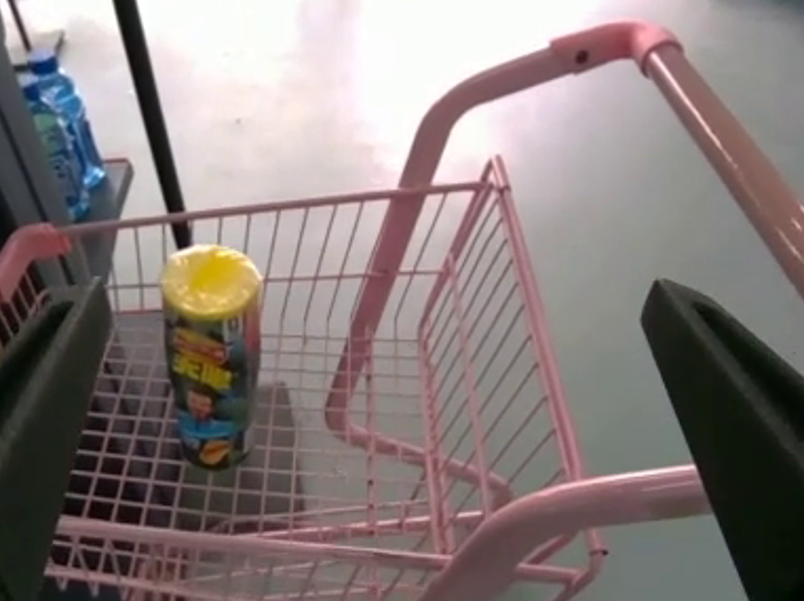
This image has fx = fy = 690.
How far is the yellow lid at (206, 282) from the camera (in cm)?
47.4
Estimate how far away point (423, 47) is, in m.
2.408
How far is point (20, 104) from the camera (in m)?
0.713
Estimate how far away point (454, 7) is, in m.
2.595
